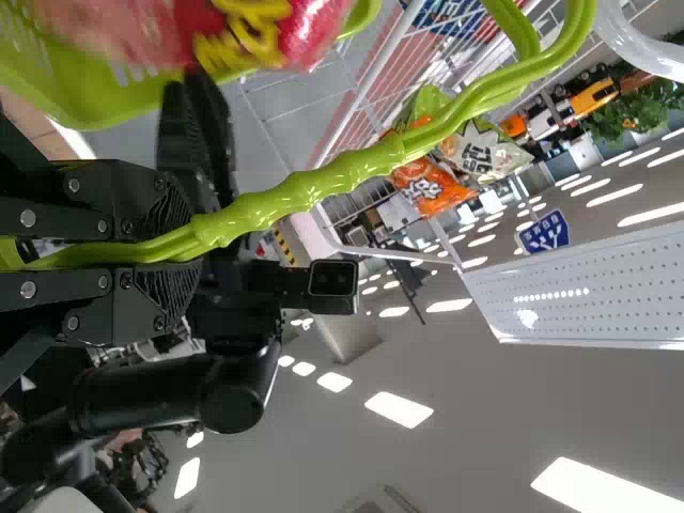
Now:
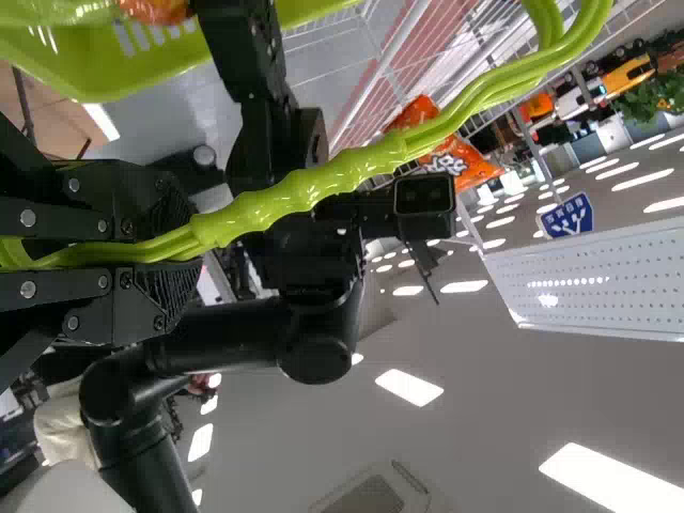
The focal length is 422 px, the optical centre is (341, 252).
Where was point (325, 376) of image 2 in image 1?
moved
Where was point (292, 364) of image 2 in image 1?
moved
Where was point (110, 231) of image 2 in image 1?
on the gripper
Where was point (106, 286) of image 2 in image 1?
on the gripper
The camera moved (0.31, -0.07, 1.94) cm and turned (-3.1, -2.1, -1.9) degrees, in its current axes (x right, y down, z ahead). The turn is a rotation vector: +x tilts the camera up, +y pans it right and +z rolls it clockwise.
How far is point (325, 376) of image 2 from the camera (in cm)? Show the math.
In image 1: it moved, so can't triangulate
Depth by eye ≈ 39.3 cm
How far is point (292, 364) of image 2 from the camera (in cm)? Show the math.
In image 1: it moved, so can't triangulate
Depth by eye ≈ 38.8 cm
